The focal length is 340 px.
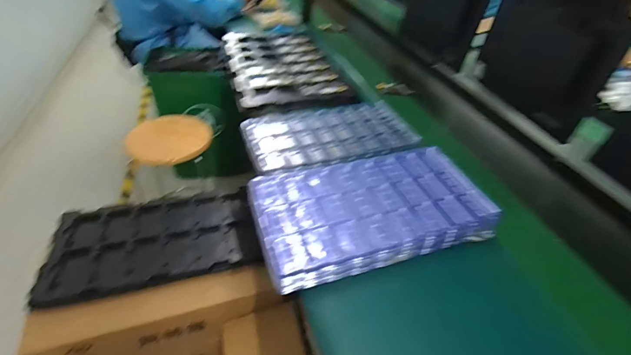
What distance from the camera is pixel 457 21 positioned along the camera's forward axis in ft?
3.49

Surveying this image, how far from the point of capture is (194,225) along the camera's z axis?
3.456 feet

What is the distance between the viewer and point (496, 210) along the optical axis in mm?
574

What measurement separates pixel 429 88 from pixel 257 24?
765 mm

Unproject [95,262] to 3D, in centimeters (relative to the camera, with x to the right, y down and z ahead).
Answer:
(-57.6, 22.1, 87.8)

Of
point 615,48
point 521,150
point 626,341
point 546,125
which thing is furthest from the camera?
point 521,150

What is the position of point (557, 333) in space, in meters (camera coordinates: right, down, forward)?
(0.344, 0.222, 0.477)

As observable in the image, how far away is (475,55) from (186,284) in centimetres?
106.5

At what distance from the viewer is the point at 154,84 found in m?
1.39

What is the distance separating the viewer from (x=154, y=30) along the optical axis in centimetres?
152.7

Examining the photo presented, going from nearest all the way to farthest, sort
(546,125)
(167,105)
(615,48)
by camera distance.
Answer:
(615,48)
(546,125)
(167,105)

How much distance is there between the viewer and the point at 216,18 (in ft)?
4.67

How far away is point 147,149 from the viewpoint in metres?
1.27

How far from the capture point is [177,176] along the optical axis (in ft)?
5.33

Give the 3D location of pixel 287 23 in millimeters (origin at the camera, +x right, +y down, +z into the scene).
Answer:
(-118, -661, 1439)

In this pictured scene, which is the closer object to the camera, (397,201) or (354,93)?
(397,201)

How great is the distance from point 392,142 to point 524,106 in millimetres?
366

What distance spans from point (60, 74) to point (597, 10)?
109.76 inches

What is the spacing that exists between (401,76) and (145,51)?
122.1cm

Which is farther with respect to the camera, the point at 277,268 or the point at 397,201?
the point at 397,201

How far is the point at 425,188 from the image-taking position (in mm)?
621

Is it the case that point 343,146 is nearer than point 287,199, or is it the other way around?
point 287,199

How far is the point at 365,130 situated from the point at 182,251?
0.60 metres
